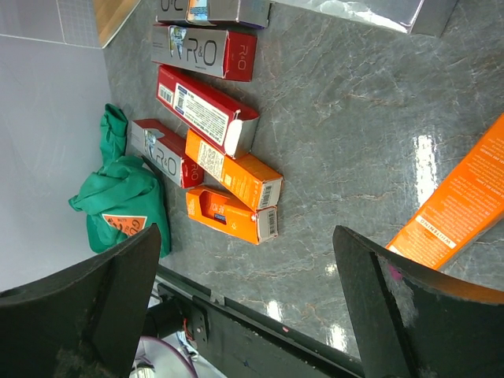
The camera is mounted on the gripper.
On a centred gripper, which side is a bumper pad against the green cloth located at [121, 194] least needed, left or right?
right
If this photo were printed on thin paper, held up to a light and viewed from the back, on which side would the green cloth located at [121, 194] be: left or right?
right
